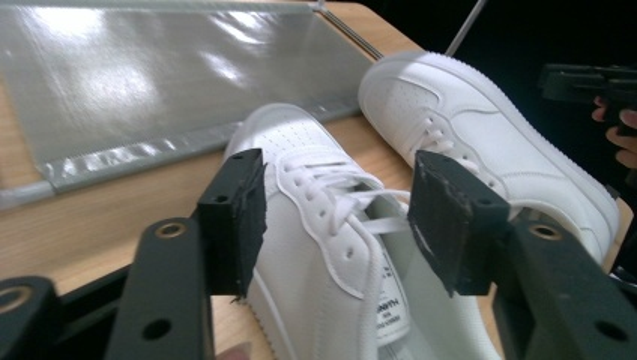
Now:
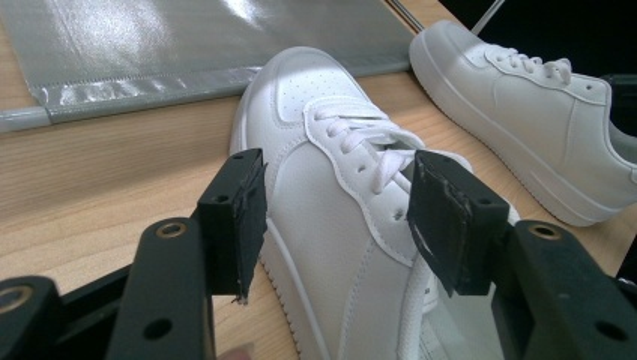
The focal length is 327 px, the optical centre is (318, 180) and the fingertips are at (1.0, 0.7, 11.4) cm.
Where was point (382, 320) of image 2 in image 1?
[347, 347]
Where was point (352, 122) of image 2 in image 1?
[316, 170]
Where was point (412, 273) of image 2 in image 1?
[362, 304]
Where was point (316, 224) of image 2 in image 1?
[288, 265]
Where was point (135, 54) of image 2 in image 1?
[129, 124]
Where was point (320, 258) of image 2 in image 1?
[294, 296]
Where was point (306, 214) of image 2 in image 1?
[280, 257]
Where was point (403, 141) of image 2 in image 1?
[365, 183]
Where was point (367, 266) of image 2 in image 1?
[328, 300]
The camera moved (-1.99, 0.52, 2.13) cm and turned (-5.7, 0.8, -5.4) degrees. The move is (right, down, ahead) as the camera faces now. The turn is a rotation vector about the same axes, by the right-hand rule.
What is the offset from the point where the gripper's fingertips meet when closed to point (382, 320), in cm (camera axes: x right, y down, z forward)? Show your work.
Match in image 1: (347, 347)
Lens distortion: small
Without the rotation = (347, 347) rotated by (5.7, -0.8, 5.4) degrees = (328, 309)
Parallax in x = 328 - 382 = -54 px
Pixels from centre = 328 - 318 = 10 px
Depth = (focal length * move right - pixels from centre * move ahead) / parallax = (327 * (-1.99) - 10 * 2.13) / (-54) = (-650.73 - 21.3) / (-54) = -672.03 / (-54) = 12.4 cm
Right of the camera = (x - centre x) * depth / focal length = (382 - 318) * 12.4 / 327 = 2.4 cm
Down from the camera = (y - centre y) * depth / focal length = (320 - 180) * 12.4 / 327 = 5.3 cm
Offset = (right, down, depth) - fingertips = (2.4, 5.3, 12.4) - (1.0, 0.7, 11.4) = (1.4, 4.6, 1.0) cm
If I closed now, would that point be between the fingertips? no
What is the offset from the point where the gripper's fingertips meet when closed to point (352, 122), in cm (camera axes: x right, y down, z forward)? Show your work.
Match in image 1: (316, 170)
Lens distortion: small
Without the rotation = (316, 170) rotated by (5.7, -0.8, 5.4) degrees = (314, 137)
Parallax in x = 314 - 352 = -38 px
Pixels from centre = 314 - 318 = -4 px
Depth = (focal length * move right - pixels from centre * move ahead) / parallax = (327 * (-1.99) - (-4) * 2.13) / (-38) = (-650.73 - (-8.52)) / (-38) = -642.21 / (-38) = 16.9 cm
Right of the camera = (x - centre x) * depth / focal length = (352 - 318) * 16.9 / 327 = 1.8 cm
Down from the camera = (y - centre y) * depth / focal length = (122 - 180) * 16.9 / 327 = -3.0 cm
Offset = (right, down, depth) - fingertips = (1.8, -3.0, 16.9) - (1.0, 0.7, 11.4) = (0.8, -3.7, 5.5) cm
If I closed now, would that point be between the fingertips? no
